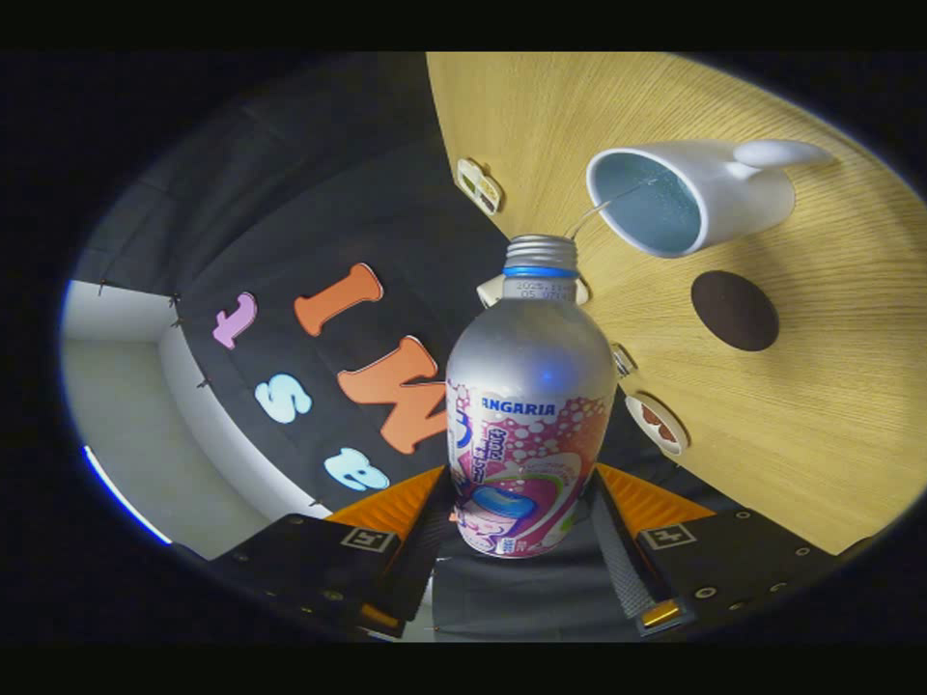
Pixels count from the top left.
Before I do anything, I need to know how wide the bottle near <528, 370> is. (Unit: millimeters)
58

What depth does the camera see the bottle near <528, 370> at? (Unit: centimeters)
9.4

